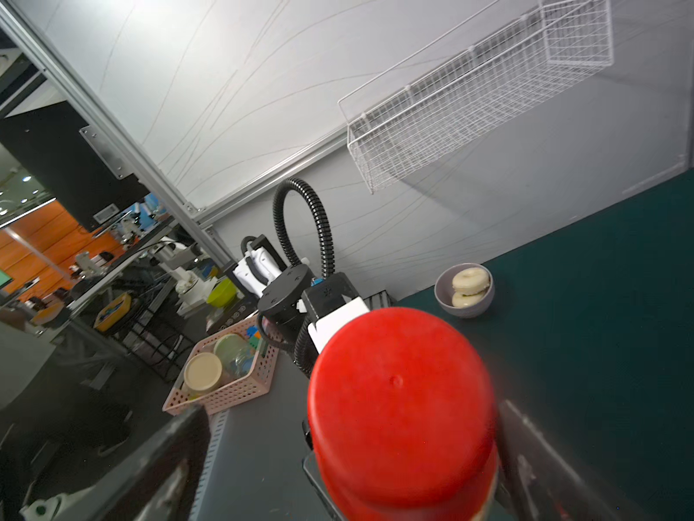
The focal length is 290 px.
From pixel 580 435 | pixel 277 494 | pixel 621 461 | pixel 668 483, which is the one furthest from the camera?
pixel 277 494

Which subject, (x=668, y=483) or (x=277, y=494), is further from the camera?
(x=277, y=494)

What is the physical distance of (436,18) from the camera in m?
0.497

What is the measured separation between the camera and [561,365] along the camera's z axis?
0.466 m

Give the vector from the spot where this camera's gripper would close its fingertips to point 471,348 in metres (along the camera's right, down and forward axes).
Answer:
(0.047, -0.017, 0.017)

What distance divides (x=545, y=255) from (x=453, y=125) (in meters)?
0.330

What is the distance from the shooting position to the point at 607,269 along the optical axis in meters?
0.539

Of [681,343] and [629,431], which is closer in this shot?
[629,431]

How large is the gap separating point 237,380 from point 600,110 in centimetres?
93.9

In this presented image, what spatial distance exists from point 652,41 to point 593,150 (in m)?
0.182

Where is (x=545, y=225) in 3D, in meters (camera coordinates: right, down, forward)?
(0.473, -0.077, 0.695)

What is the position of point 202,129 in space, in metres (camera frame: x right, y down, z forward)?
(-0.283, -0.240, 0.570)

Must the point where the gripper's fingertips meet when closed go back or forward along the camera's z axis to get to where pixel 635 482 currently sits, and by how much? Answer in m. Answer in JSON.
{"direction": "forward", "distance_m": 0.247}

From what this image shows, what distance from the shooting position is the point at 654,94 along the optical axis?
553 mm

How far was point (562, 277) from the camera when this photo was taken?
22.56 inches

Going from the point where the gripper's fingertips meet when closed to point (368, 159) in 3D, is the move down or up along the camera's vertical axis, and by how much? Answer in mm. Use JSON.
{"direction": "up", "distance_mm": 247}

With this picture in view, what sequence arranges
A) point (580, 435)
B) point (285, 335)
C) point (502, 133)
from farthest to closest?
1. point (502, 133)
2. point (580, 435)
3. point (285, 335)

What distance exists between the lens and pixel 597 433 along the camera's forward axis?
15.31 inches

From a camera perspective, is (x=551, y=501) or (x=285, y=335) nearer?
(x=551, y=501)

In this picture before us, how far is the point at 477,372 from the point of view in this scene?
0.103 meters

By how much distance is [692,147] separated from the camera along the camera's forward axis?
23.56 inches

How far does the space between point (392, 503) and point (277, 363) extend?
75.1 centimetres

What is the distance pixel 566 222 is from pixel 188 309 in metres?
1.307

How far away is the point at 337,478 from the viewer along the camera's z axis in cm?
9.1

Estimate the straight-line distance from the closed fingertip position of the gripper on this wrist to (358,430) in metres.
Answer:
0.004

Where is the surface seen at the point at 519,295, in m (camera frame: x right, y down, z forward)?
(0.349, 0.066, 0.592)

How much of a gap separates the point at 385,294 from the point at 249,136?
0.478 meters
